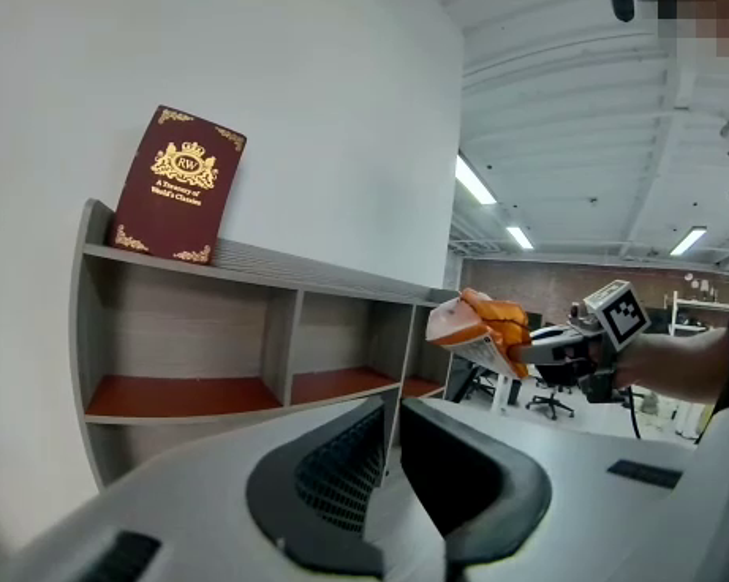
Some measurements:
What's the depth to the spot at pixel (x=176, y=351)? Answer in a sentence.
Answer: That's 37.7 cm.
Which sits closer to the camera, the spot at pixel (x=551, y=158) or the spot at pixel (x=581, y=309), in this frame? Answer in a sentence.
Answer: That would be the spot at pixel (x=581, y=309).
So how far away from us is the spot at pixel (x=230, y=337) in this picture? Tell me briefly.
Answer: 44.2 cm.
